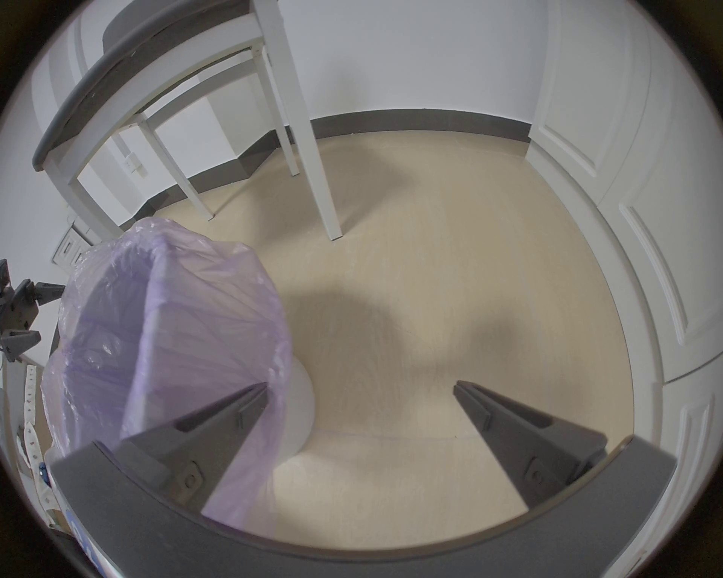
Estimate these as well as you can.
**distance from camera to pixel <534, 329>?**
244 millimetres.

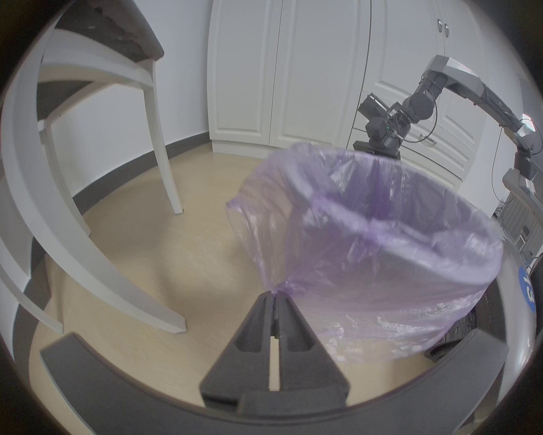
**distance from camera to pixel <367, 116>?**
245 millimetres.

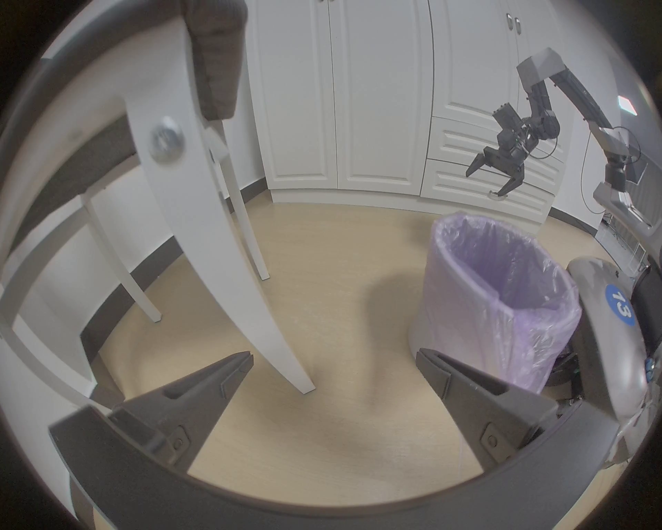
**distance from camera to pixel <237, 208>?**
366 millimetres.

